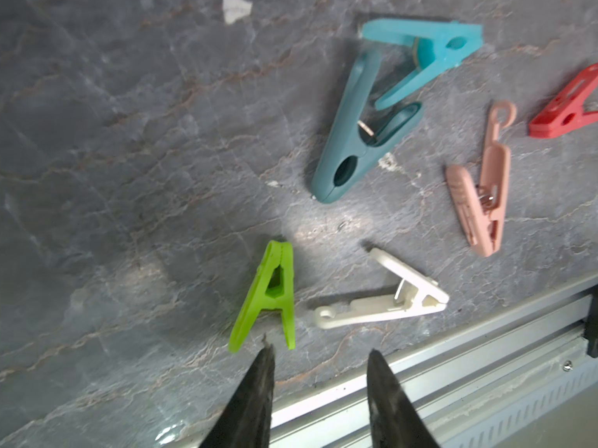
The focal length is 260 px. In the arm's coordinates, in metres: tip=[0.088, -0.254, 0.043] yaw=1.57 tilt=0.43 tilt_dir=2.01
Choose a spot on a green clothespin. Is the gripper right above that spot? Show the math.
Green clothespin: pixel (271, 288)
Spot straight below the gripper: (294, 312)
Error right in the picture ≈ -0.009 m
Error up in the picture ≈ 0.011 m
Picture right, in the arm's axes = (cos(yaw), sin(yaw)) = (cos(1.57), sin(1.57)) = (0.001, 1.000)
Picture up, in the arm's axes = (-sin(yaw), cos(yaw)) = (-1.000, 0.001)
Move = error right × picture right + error up × picture up = -0.009 × (0.001, 1.000) + 0.011 × (-1.000, 0.001) = (-0.011, -0.009) m
Goal = tip + move = (0.088, -0.254) + (-0.011, -0.009) = (0.077, -0.263) m
Length of the move = √((-0.011)² + (-0.009)²) = 0.014 m
Lined up (within 0.02 m)? 0.014 < 0.02, so yes
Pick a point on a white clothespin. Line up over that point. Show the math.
White clothespin: pixel (419, 298)
Spot straight below the gripper: (294, 312)
Error right in the picture ≈ 0.064 m
Error up in the picture ≈ -0.003 m
Picture right, in the arm's axes = (cos(yaw), sin(yaw)) = (cos(1.57), sin(1.57)) = (0.001, 1.000)
Picture up, in the arm's axes = (-sin(yaw), cos(yaw)) = (-1.000, 0.001)
Move = error right × picture right + error up × picture up = 0.064 × (0.001, 1.000) + (-0.003) × (-1.000, 0.001) = (0.003, 0.064) m
Goal = tip + move = (0.088, -0.254) + (0.003, 0.064) = (0.091, -0.190) m
Length of the move = √(0.003² + 0.064²) = 0.064 m
Lined up already (within 0.02 m)? 0.064 ≥ 0.02, so no
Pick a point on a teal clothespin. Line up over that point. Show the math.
Teal clothespin: pixel (442, 43)
Spot straight below the gripper: (294, 312)
Error right in the picture ≈ 0.064 m
Error up in the picture ≈ 0.107 m
Picture right, in the arm's axes = (cos(yaw), sin(yaw)) = (cos(1.57), sin(1.57)) = (0.001, 1.000)
Picture up, in the arm's axes = (-sin(yaw), cos(yaw)) = (-1.000, 0.001)
Move = error right × picture right + error up × picture up = 0.064 × (0.001, 1.000) + 0.107 × (-1.000, 0.001) = (-0.107, 0.064) m
Goal = tip + move = (0.088, -0.254) + (-0.107, 0.064) = (-0.019, -0.190) m
Length of the move = √((-0.107)² + 0.064²) = 0.125 m
Lined up already (within 0.02 m)? 0.125 ≥ 0.02, so no
